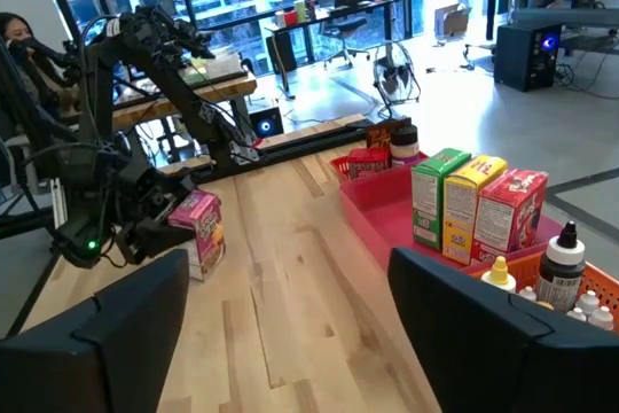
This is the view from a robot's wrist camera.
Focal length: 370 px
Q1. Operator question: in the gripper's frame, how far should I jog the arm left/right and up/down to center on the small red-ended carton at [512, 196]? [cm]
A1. right: 25.3 centimeters, down: 7.4 centimeters

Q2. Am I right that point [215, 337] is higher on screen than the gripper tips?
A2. no

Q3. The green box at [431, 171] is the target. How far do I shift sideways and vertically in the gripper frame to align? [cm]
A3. right: 20.3 centimeters, down: 7.1 centimeters

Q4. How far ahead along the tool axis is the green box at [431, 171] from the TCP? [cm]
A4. 35.9 centimeters

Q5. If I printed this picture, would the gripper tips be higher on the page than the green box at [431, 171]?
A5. no

